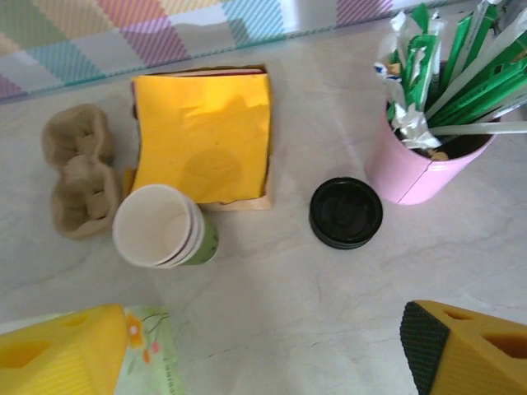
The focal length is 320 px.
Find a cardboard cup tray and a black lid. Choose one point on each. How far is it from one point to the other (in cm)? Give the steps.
Cardboard cup tray: at (76, 169), depth ≈ 47.9 cm
Black lid: at (346, 212), depth ≈ 41.6 cm
Gap across the image ≈ 38.8 cm
Depth gap = 47.9 − 41.6 = 6.3 cm
Total distance = √(gap across the image² + depth gap²) = √(38.8² + 6.3²) = 39.3 cm
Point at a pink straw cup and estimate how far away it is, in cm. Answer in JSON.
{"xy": [416, 164], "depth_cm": 30.7}
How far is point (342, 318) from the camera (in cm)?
41.1
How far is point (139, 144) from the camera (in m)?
0.539
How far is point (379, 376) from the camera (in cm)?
38.6
